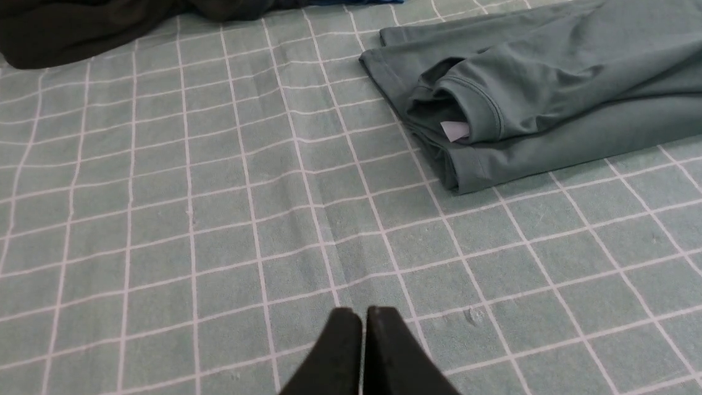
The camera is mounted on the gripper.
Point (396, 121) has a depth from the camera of 0.501 metres.
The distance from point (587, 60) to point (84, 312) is 0.442 metres.
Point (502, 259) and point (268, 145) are 0.220 metres apart.
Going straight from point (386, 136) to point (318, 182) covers 0.078 metres.
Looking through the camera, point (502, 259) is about 0.389 metres away.
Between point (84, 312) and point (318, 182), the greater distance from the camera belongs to point (318, 182).
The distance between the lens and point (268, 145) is 0.486 metres.
